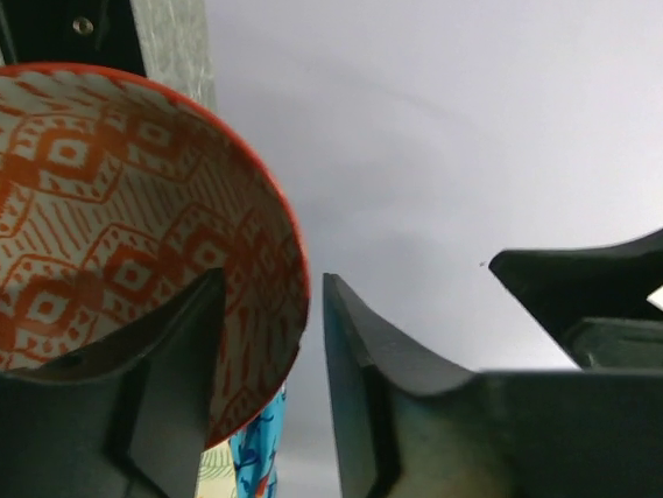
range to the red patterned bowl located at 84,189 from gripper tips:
6.5 centimetres.
